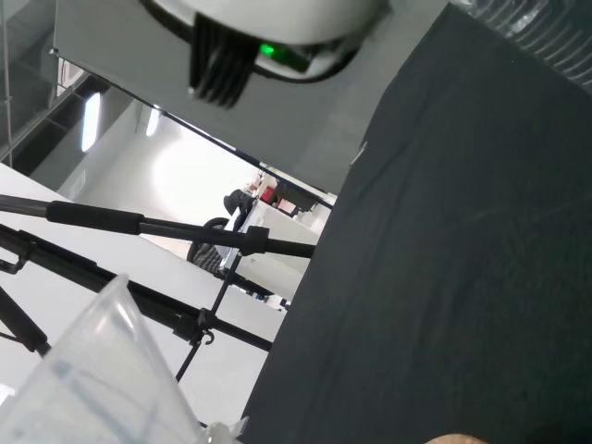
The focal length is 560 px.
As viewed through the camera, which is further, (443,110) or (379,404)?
(443,110)

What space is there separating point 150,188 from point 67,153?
0.862m

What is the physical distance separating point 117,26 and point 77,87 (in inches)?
161.23

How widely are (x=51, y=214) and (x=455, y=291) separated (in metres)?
0.646

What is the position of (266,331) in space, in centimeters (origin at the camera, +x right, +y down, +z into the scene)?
(-14.2, 48.9, 253.7)

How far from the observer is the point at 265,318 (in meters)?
2.616

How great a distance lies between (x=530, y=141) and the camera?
0.935ft

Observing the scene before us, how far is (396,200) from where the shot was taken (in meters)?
0.472

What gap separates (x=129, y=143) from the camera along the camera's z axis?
556.0 centimetres

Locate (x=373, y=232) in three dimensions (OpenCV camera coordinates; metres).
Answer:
(0.064, 0.008, 0.483)

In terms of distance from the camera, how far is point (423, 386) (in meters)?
0.253

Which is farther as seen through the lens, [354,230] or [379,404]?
[354,230]

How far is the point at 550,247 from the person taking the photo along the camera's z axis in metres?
0.217

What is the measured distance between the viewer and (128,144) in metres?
5.558

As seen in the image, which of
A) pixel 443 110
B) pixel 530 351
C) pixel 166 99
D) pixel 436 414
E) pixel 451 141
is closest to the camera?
pixel 530 351

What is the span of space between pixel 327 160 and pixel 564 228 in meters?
1.930

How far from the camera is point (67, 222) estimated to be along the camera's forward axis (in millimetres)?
772

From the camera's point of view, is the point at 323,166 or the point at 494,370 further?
the point at 323,166

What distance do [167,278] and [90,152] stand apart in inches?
137.69

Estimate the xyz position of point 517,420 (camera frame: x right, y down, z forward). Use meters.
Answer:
(0.070, 0.063, 0.182)

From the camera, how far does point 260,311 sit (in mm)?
2642

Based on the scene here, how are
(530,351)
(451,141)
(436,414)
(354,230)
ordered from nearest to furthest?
(530,351) < (436,414) < (451,141) < (354,230)

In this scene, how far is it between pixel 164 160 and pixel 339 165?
3.745 meters
